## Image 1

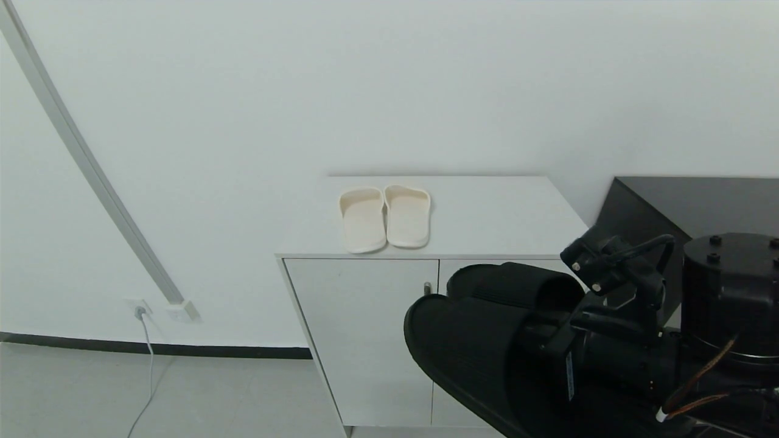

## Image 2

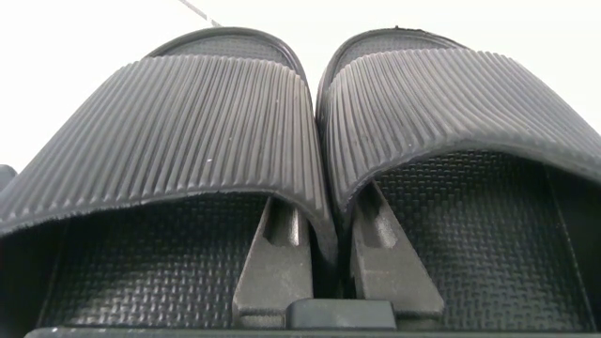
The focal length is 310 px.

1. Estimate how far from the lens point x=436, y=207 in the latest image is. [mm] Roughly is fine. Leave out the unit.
112
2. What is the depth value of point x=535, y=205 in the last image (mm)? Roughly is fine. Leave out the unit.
108
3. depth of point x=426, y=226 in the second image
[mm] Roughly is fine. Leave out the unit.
107
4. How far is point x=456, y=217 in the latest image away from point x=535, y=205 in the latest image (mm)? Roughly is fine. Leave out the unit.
27
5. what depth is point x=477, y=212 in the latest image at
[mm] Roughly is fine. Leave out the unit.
113
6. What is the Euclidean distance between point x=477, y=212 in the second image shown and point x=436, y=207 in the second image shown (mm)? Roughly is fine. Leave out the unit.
16
